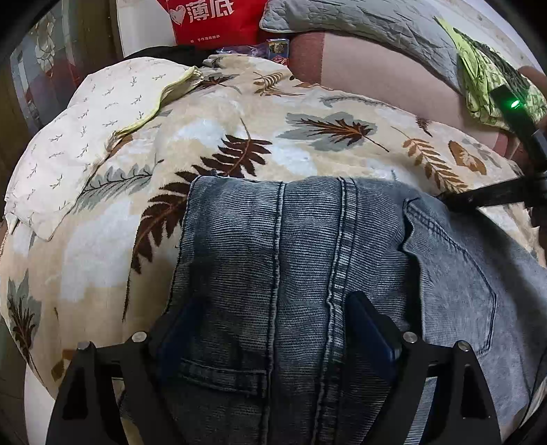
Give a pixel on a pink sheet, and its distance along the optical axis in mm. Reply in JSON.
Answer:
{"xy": [376, 78], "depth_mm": 417}

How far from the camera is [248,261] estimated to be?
10.2 cm

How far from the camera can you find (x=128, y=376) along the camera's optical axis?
4.2 cm

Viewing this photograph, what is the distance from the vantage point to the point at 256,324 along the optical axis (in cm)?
8.8

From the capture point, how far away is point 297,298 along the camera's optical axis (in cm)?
9.3

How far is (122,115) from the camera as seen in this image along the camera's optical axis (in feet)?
0.830

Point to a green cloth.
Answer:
(487, 74)

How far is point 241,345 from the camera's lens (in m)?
0.085

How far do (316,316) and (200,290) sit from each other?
0.059 metres

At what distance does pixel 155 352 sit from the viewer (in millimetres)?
57

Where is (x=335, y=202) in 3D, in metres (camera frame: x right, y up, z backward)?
(0.035, 0.012, -0.115)

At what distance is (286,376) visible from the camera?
7.7 centimetres

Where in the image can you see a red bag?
(210,18)

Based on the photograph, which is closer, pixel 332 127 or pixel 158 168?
pixel 158 168

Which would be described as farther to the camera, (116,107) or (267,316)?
(116,107)

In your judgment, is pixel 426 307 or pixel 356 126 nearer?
pixel 426 307

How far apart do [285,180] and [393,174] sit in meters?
0.123

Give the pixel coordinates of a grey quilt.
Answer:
(359, 22)

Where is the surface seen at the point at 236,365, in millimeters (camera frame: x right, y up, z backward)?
(-17, -65, -81)

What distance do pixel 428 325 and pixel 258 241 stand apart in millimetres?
104

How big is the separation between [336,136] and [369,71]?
36.7cm
